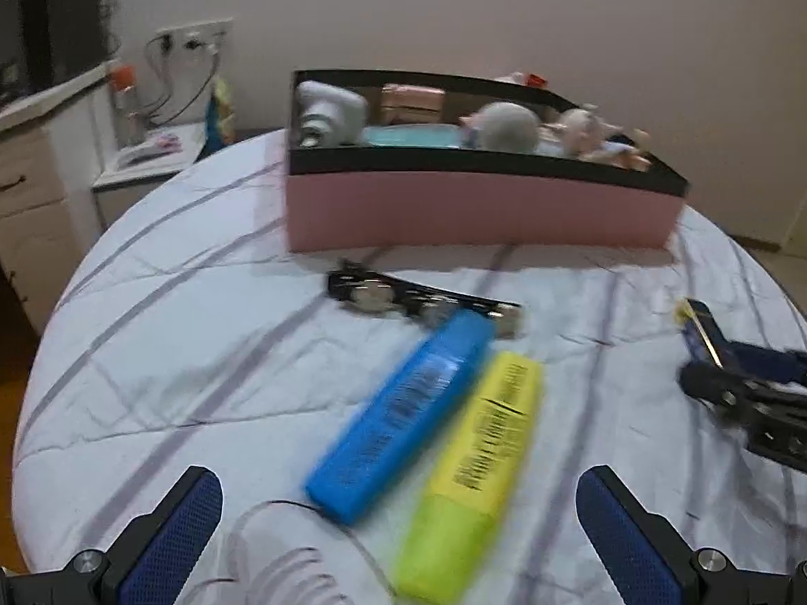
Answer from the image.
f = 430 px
Question: If objects in the photo were listed from top to bottom, which of the blue highlighter at 399,417 or the black hair clip would come earlier?
A: the black hair clip B: the blue highlighter
Answer: A

Question: Would a stick that only spans the distance from the camera to the yellow highlighter at 472,480 be long enough to touch the black hair clip from the camera?
A: yes B: no
Answer: B

